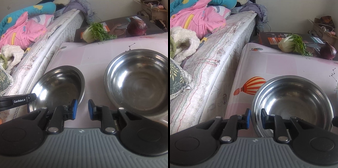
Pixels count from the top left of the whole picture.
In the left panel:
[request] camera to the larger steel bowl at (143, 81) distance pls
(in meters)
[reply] 0.194m
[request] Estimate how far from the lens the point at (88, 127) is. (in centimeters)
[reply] 18.6cm
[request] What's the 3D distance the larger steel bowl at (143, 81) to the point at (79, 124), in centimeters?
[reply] 17.4cm
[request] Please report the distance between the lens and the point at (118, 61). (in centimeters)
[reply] 20.8cm
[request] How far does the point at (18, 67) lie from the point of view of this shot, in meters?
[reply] 0.394m
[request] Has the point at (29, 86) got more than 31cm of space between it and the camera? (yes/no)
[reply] Yes
